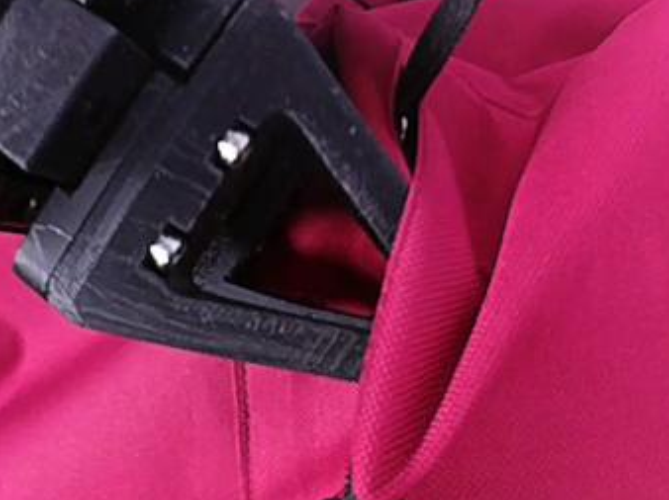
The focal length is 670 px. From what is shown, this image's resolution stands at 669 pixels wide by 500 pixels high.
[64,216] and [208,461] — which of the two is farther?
[208,461]

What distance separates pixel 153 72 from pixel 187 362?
0.12m

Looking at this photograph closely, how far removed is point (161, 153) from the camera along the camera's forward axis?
10.8cm

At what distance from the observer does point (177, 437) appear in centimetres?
20.1

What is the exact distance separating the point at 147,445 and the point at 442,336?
127mm

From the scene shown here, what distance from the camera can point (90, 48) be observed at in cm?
9.8

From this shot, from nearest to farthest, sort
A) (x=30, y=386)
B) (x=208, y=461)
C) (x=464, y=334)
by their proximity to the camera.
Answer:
(x=464, y=334), (x=208, y=461), (x=30, y=386)

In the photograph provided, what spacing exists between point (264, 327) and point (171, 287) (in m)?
0.02

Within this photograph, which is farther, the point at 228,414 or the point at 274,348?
the point at 228,414

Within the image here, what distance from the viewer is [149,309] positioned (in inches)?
4.43

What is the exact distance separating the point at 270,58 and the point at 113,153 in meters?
0.03

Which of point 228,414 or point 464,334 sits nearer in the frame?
point 464,334

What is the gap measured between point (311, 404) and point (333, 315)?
6.5cm

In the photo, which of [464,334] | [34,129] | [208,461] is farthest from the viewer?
[208,461]

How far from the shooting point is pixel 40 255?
109mm

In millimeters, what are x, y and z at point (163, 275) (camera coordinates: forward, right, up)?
(113, -29, -5)

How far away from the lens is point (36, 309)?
224mm

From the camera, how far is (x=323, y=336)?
0.12 meters

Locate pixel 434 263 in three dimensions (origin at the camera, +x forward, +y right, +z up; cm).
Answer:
(11.7, 1.7, -0.2)

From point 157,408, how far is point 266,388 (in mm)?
39

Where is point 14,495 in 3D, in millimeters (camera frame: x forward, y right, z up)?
(207, -111, -88)

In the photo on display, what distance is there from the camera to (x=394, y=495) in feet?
0.32

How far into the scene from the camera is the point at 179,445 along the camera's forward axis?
200 millimetres
